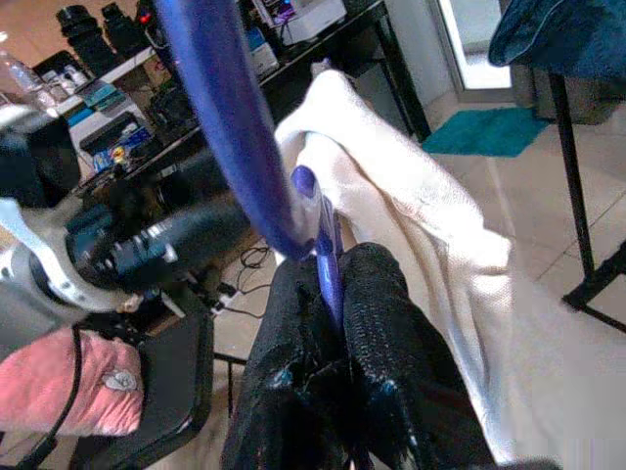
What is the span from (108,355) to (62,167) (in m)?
0.996

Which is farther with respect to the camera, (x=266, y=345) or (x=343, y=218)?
(x=343, y=218)

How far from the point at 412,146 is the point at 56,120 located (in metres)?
0.170

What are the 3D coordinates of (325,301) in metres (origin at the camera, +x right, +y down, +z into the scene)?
(0.002, 0.013, 0.073)

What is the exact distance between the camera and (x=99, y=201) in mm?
205

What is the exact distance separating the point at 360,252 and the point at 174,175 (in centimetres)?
15.8

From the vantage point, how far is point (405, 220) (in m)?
0.134

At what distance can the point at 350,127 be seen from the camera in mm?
127

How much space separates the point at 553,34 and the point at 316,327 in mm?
659

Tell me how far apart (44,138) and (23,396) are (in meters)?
0.937

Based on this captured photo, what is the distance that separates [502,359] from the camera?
13.6 centimetres

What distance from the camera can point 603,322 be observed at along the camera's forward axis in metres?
0.957

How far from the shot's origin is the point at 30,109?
193 mm

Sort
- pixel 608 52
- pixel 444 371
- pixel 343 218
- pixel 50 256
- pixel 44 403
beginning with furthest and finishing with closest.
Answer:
pixel 44 403, pixel 608 52, pixel 50 256, pixel 343 218, pixel 444 371

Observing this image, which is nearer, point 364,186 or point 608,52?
point 364,186

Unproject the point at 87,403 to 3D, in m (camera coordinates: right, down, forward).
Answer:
(-0.529, 0.407, 0.929)

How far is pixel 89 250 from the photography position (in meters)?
0.204

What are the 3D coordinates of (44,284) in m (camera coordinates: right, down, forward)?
(-0.155, 0.031, 0.229)

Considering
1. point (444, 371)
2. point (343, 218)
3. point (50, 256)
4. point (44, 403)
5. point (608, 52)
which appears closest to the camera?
point (444, 371)

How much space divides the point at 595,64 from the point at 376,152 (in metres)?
0.600

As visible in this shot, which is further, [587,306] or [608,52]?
[587,306]

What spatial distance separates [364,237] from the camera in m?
0.129

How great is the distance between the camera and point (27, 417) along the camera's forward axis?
2.865 feet
